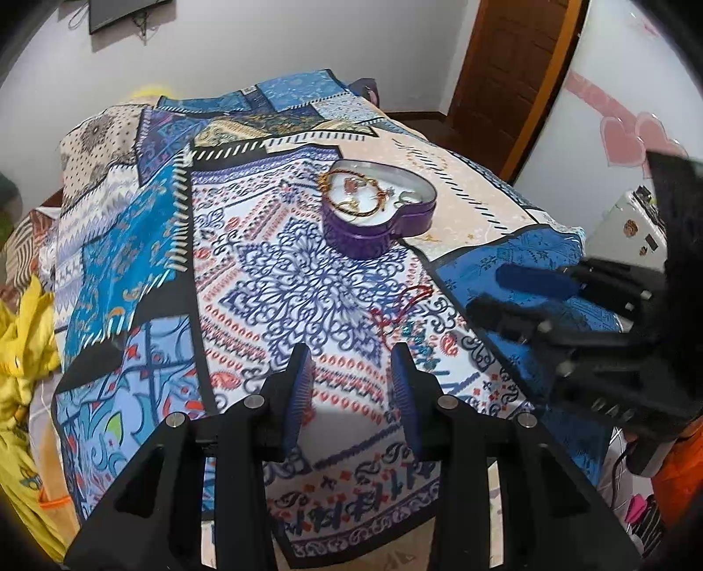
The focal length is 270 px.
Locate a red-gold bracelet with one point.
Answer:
[352,193]

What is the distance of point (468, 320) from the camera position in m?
0.179

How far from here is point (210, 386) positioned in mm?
112

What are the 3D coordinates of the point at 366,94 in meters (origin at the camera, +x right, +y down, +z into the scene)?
(0.074, -1.011, 1.192)

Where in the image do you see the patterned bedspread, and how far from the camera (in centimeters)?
[281,281], 18.4 centimeters

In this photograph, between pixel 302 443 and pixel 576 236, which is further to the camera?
pixel 576 236

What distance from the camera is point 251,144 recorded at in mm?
259

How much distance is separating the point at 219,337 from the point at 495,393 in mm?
171

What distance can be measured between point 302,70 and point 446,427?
1609mm

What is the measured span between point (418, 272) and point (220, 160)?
0.229m

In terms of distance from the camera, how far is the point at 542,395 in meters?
0.138

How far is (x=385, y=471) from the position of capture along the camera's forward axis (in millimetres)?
103

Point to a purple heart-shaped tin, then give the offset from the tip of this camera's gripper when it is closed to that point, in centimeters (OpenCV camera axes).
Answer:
(380, 215), offset (2.2, -8.6, 7.0)

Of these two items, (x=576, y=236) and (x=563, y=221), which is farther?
(x=563, y=221)

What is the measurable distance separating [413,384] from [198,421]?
0.075m

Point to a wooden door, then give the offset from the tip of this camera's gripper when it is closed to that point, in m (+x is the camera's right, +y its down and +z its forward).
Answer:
(505, 75), offset (1.030, -1.430, 1.048)

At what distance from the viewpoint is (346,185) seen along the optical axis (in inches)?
9.12

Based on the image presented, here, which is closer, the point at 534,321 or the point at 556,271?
the point at 534,321

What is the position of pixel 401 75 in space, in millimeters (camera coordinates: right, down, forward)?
(337, -1416, 1421)

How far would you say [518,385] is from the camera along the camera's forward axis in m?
0.145

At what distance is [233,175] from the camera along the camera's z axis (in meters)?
0.240
